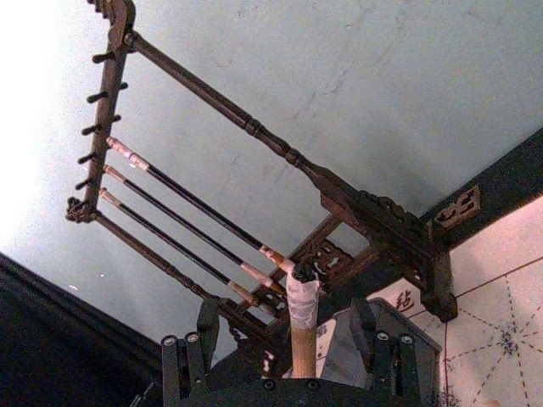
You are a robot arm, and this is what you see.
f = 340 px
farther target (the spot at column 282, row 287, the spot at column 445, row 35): The spot at column 282, row 287
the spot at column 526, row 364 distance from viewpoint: 176 millimeters
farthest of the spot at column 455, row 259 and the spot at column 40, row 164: The spot at column 40, row 164
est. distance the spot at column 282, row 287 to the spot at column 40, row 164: 545 millimeters
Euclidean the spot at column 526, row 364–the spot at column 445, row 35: 250 millimeters
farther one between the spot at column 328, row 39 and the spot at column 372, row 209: The spot at column 328, row 39
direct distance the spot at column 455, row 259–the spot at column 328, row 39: 229 millimeters
